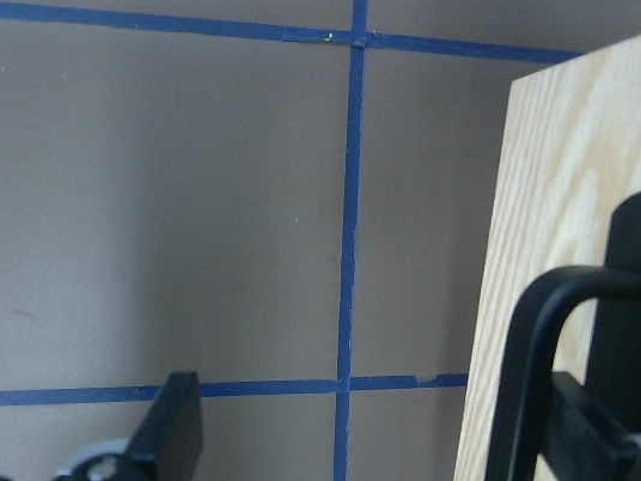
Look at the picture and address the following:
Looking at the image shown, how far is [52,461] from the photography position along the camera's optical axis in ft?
1.198

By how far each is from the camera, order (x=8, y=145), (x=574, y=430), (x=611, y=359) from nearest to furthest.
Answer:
(x=574, y=430) → (x=611, y=359) → (x=8, y=145)

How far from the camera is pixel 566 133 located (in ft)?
0.700

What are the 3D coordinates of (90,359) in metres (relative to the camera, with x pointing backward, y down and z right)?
(-0.363, 0.077, -0.149)

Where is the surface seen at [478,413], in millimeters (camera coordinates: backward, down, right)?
(-248, 77, 71)

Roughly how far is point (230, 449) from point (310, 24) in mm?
290

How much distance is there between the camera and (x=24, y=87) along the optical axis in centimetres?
34.0

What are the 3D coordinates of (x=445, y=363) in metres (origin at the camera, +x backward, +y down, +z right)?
(-0.406, 0.090, 0.091)

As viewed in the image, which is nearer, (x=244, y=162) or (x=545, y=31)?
(x=244, y=162)

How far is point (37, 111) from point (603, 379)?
33.5cm

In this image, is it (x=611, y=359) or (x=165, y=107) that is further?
(x=165, y=107)

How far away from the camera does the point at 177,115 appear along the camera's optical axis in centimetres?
35.7

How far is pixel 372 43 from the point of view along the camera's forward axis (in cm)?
37.4

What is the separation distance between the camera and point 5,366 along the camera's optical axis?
13.95 inches

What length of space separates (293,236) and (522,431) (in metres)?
0.258

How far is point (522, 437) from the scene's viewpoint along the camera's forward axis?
13.3 centimetres

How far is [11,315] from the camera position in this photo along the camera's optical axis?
352 mm

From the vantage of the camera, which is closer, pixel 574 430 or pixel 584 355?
pixel 574 430

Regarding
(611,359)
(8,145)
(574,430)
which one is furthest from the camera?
(8,145)

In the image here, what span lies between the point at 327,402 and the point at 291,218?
13.3 centimetres

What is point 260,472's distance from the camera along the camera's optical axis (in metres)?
0.390

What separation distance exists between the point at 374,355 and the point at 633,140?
254mm

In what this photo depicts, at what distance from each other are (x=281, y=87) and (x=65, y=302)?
0.195m
